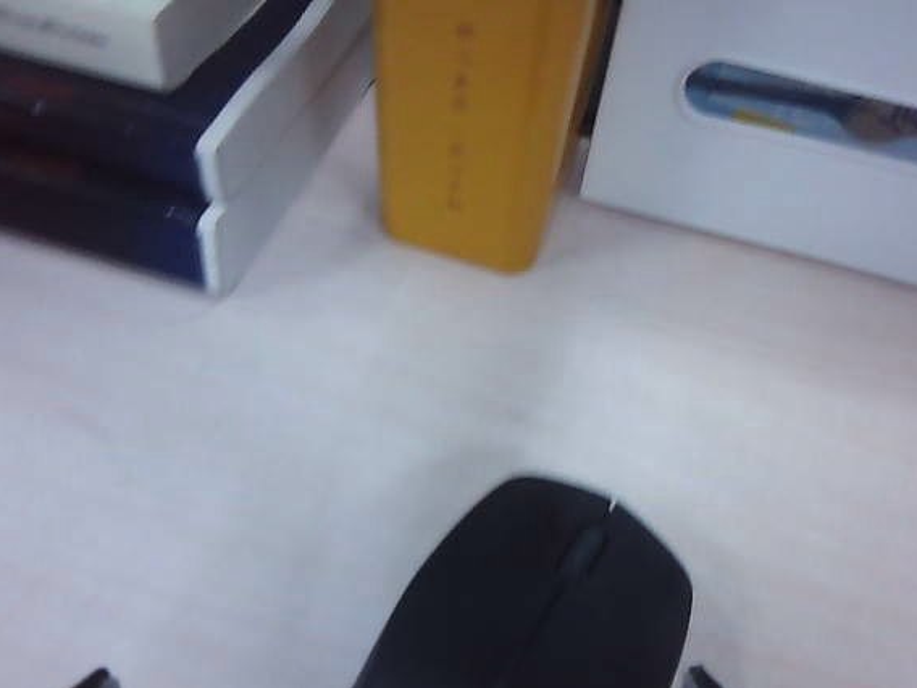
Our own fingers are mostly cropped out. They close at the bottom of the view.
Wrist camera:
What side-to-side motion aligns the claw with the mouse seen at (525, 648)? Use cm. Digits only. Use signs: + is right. +2.0
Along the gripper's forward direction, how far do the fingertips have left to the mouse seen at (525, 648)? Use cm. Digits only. 4.3
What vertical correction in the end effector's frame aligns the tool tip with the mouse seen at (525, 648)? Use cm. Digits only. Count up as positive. -4.8
